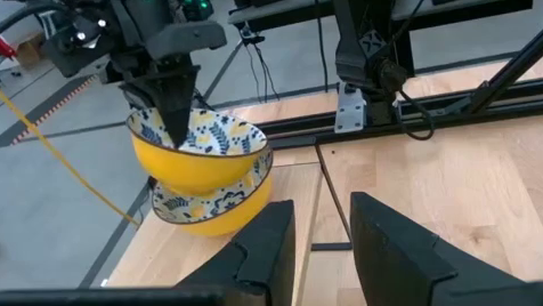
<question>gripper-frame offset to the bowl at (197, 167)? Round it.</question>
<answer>Left by 8 centimetres, then down by 6 centimetres, then forward by 16 centimetres.</answer>
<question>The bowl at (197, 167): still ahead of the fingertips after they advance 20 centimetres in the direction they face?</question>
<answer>No.</answer>
